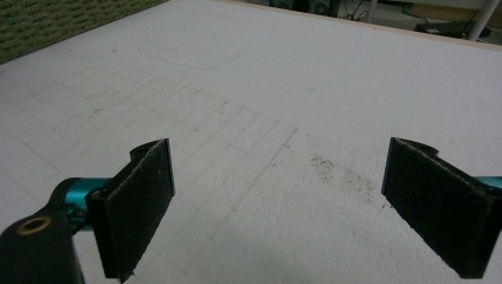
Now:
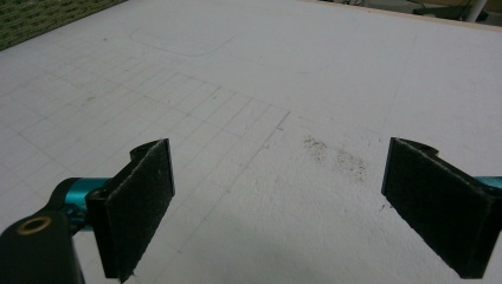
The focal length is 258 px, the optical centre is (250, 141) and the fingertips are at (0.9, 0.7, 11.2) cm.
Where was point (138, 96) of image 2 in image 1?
[146, 109]
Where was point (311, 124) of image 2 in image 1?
[319, 142]
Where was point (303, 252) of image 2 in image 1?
[311, 276]
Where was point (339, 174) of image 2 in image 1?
[346, 195]
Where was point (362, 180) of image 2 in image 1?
[370, 201]
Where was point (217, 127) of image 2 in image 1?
[224, 142]
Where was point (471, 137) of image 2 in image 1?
[480, 160]
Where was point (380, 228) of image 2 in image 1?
[389, 253]
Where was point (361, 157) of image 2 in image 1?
[369, 178]
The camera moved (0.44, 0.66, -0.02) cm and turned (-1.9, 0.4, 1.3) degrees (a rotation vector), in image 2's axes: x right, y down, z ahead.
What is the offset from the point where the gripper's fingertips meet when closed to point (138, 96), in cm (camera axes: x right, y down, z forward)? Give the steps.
Same point in image 1: (146, 109)
Lens distortion: small
Corrected for the turn = (146, 109) rotated by (1.9, -0.4, -1.3) degrees = (143, 103)
Shift in y = 103 − 96 = 7 px, too small to triangulate
Estimated depth ≈ 25.6 cm
Right of the camera = (x − centre x) × depth ÷ focal length = (138 − 250) × 25.6 ÷ 258 = -11.1 cm
Down from the camera = (y − centre y) × depth ÷ focal length = (96 − 141) × 25.6 ÷ 258 = -4.5 cm
Offset = (right, down, depth) − fingertips = (-11.1, -4.5, 25.6) − (0.9, 0.7, 11.2) = (-12.0, -5.2, 14.4) cm
Would the fingertips close on that exact spot? no
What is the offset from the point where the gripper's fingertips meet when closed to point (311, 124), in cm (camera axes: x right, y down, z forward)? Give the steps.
Same point in image 1: (319, 142)
Lens distortion: small
Corrected for the turn = (319, 142) rotated by (1.9, -0.4, -1.3) degrees = (317, 132)
Shift in y = 132 − 124 = 8 px, too small to triangulate
Estimated depth ≈ 21.6 cm
Right of the camera = (x − centre x) × depth ÷ focal length = (311 − 250) × 21.6 ÷ 258 = 5.1 cm
Down from the camera = (y − centre y) × depth ÷ focal length = (124 − 141) × 21.6 ÷ 258 = -1.4 cm
Offset = (right, down, depth) − fingertips = (5.1, -1.4, 21.6) − (0.9, 0.7, 11.2) = (4.2, -2.1, 10.4) cm
Would the fingertips close on that exact spot? no
